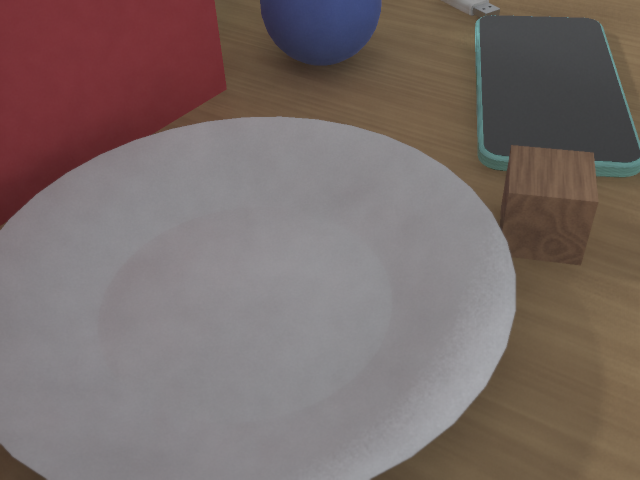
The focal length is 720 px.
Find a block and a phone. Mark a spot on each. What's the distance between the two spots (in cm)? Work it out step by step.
Block: at (548, 203), depth ≈ 26.7 cm
Phone: at (551, 92), depth ≈ 36.6 cm
Offset in the image plane ≈ 7.0 cm
Depth offset = 36.6 - 26.7 = 9.9 cm
Straight-line distance = sqrt(offset in the image plane^2 + depth offset^2) = sqrt(7.0^2 + 9.9^2) = 12.1 cm
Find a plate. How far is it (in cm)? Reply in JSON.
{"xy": [247, 306], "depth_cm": 26.8}
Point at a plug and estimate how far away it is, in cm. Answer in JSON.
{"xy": [474, 7], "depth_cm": 44.9}
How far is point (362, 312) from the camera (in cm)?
26.4
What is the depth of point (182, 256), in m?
0.290
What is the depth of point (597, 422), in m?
0.230
